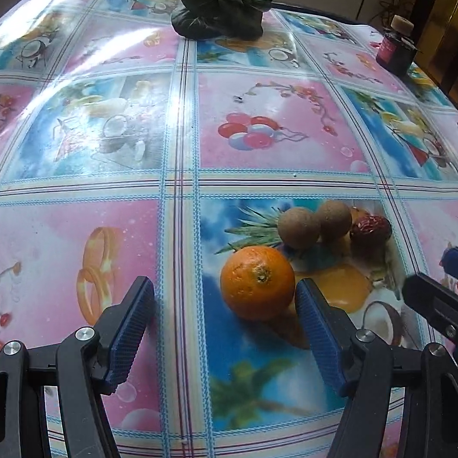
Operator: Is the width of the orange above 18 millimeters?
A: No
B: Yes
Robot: B
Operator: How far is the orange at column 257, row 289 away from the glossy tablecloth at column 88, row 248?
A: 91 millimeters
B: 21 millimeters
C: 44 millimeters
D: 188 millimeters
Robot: A
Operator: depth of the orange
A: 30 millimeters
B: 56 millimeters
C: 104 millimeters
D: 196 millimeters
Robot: C
